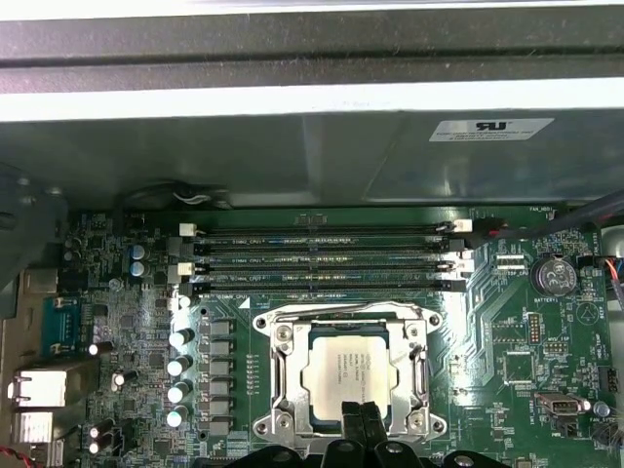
[INFO] direct distance the surface at [501, 296]–the surface at [494, 435] (centimeters): 7
[INFO] the surface at [494, 435] distance from viewpoint (centimeters): 20
[INFO] the surface at [54, 354] range from camera (centimeters): 21
[INFO] camera-to-surface at [507, 217] distance (centimeters): 22
[INFO] Euclidean distance the surface at [522, 134] to the surface at [499, 29] (centimeters): 5
[INFO] Euclidean the surface at [507, 217]–the surface at [54, 354] (centimeters): 26
